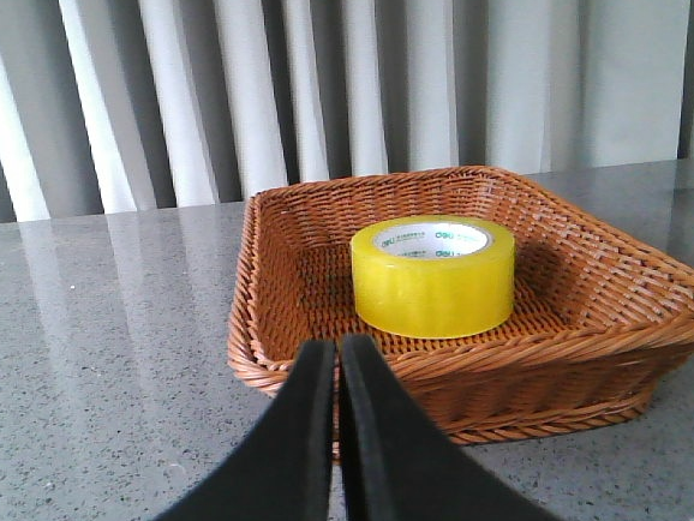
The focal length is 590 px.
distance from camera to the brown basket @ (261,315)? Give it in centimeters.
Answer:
31.3 cm.
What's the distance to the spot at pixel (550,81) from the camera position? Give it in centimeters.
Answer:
72.9 cm.
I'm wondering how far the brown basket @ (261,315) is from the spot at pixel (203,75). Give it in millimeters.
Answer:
491 mm.
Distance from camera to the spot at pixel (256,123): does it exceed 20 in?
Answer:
Yes.
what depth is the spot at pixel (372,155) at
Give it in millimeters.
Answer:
741 mm.
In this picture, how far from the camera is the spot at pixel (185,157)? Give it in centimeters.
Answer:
73.2 cm.
